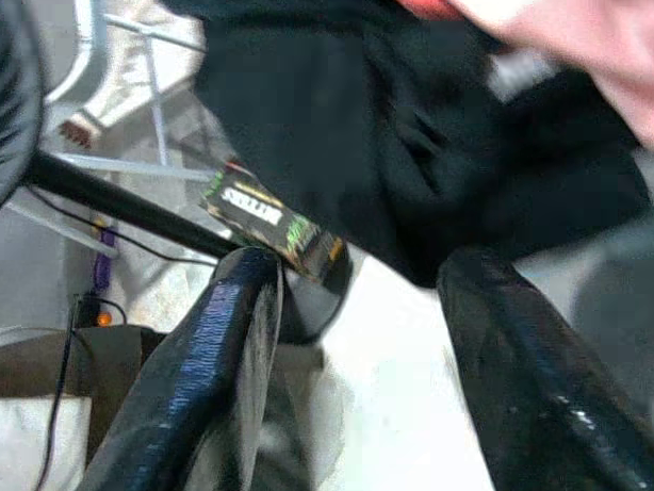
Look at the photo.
Does the camera see the spot at pixel [273, 478] at a greater distance than the spot at pixel [249, 337]? Return a boolean. Answer: True
Which one is more distant from the lens: the spot at pixel [488, 215] or the small printed packet at pixel [271, 221]? Answer: The small printed packet at pixel [271, 221]
In three-dimensional space, how far apart are the small printed packet at pixel [271, 221] and the spot at pixel [285, 447]? Answer: Approximately 0.416 m
Which sits further from the lens, the spot at pixel [285, 447] or the spot at pixel [246, 329]? Answer: The spot at pixel [285, 447]
what's the real distance the spot at pixel [246, 329] to the spot at pixel [418, 244] Answer: Approximately 0.114 m
